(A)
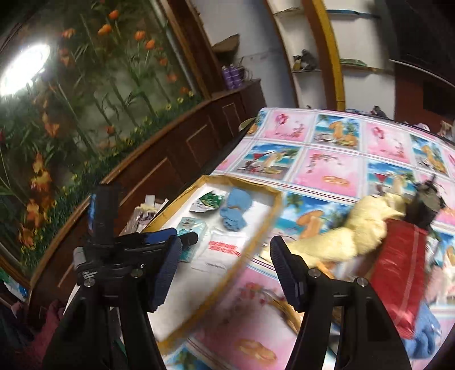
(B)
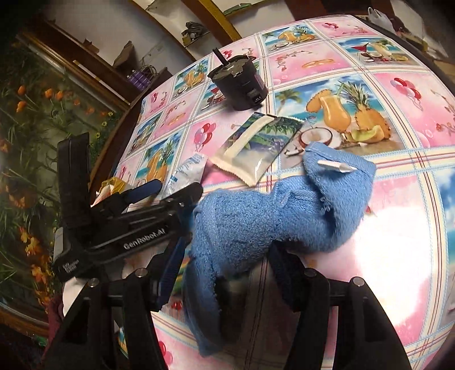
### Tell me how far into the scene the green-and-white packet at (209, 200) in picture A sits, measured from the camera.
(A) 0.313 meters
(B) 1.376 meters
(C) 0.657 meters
A

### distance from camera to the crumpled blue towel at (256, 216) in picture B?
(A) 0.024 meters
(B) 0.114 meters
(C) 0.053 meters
B

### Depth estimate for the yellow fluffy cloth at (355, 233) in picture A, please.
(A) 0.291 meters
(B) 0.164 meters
B

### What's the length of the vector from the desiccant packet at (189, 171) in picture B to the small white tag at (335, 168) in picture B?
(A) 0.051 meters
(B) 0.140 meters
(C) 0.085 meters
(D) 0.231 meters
B

